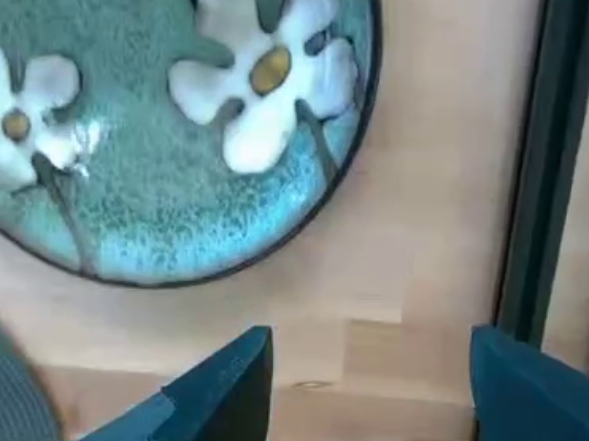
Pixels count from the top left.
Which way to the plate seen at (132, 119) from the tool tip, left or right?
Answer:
Left, no doubt.
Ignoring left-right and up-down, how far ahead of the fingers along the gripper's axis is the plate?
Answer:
Still 15.4 centimeters.
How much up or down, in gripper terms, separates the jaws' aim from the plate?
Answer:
Roughly 3.3 centimeters up.
